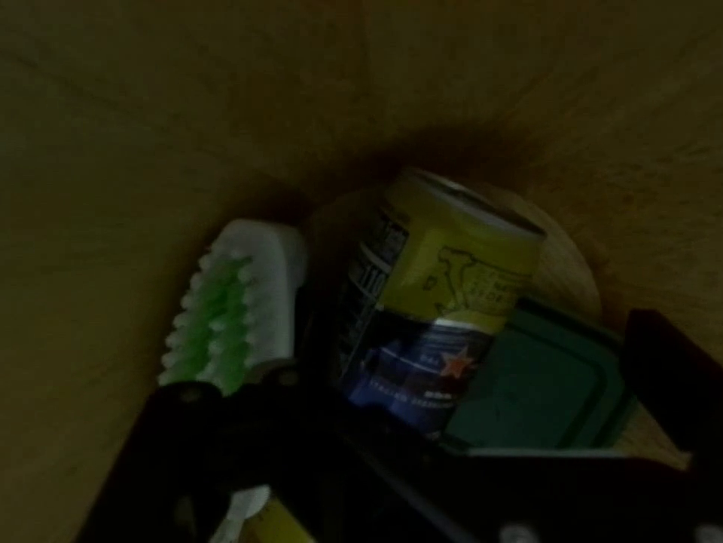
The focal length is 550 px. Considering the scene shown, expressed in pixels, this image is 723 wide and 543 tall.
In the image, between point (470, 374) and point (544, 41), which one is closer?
point (544, 41)

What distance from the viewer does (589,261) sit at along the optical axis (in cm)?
22.6

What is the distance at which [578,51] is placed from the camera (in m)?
0.116

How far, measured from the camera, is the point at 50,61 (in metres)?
0.077

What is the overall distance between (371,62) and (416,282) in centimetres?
7.0

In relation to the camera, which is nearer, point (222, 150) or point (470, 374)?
point (222, 150)

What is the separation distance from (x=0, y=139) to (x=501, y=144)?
0.137m

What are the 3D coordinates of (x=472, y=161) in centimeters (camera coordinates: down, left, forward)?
(-3.9, -3.9, 19.4)

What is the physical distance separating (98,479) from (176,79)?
0.433ft

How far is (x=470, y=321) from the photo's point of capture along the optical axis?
0.555ft

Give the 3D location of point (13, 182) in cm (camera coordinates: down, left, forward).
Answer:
(-1.5, 5.8, 9.4)

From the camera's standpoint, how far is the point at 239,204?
166 millimetres

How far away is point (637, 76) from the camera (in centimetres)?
12.3

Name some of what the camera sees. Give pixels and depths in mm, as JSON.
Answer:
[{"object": "white-green brush", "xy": [221, 316], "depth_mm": 164}, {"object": "dark green box", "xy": [541, 384], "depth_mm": 230}, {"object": "can", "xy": [451, 291], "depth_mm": 165}]

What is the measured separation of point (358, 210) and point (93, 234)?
0.361ft

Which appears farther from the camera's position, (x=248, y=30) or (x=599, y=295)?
(x=599, y=295)

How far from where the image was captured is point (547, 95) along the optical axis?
0.454ft

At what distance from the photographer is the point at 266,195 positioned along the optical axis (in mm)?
171
